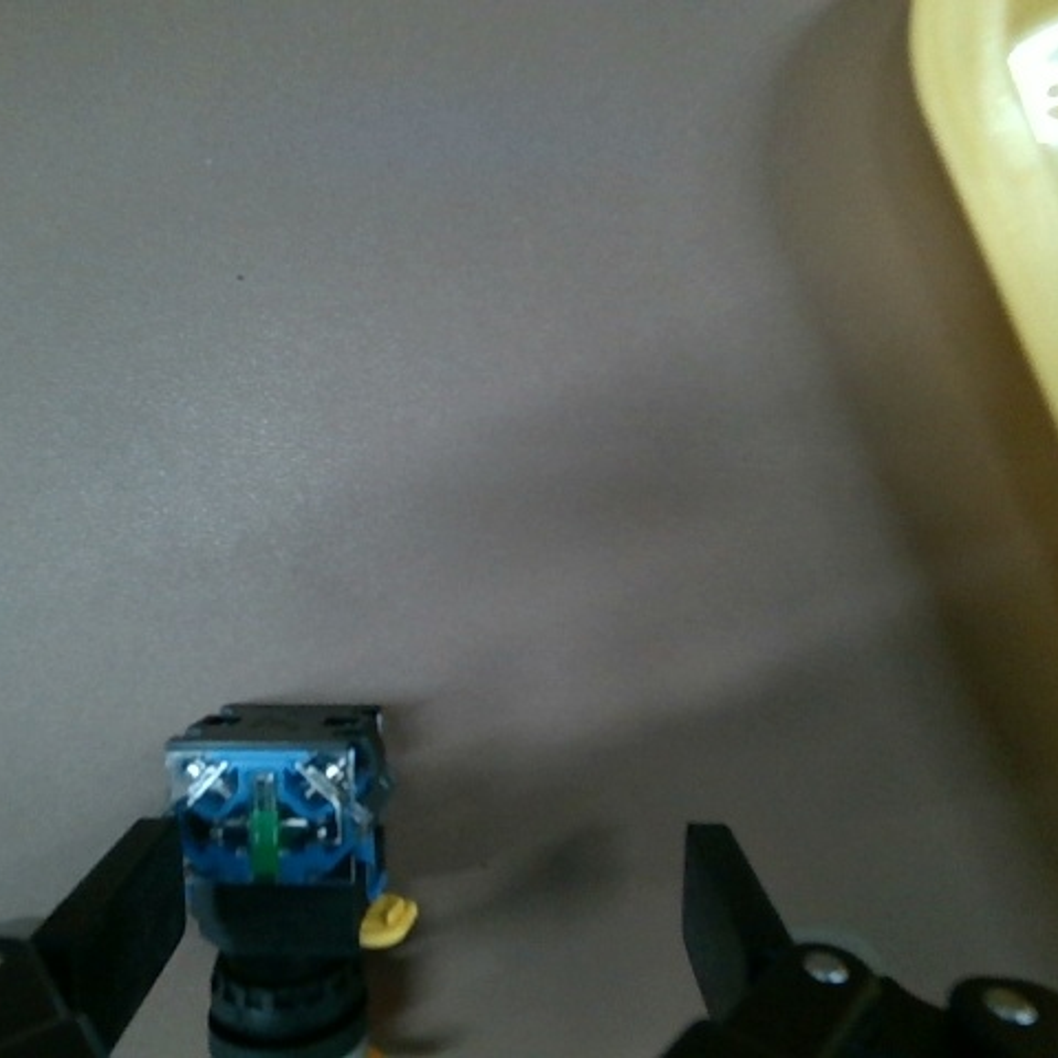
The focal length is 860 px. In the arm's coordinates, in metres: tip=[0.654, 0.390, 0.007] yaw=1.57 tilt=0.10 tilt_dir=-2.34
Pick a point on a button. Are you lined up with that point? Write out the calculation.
Button: at (274, 849)
Spot straight below the gripper: (449, 823)
Offset right in the image: about -0.026 m
Offset up in the image: about 0.006 m, after correcting for the viewing angle (in raw pixels, the point is below the landing spot)
Image right, in the arm's axes = (cos(yaw), sin(yaw)) = (cos(1.57), sin(1.57)) = (0.001, 1.000)
Image up, in the arm's axes = (-sin(yaw), cos(yaw)) = (-1.000, 0.001)
Move = offset right * image right + offset up * image up = -0.026 * (0.001, 1.000) + 0.006 * (-1.000, 0.001) = (-0.006, -0.026) m
Target = tip + move = (0.654, 0.390) + (-0.006, -0.026) = (0.648, 0.364) m
Distance to move = sqrt((-0.006)^2 + (-0.026)^2) = 0.027 m
Lined up (within 0.02 m)? 0.027 >= 0.02, so no
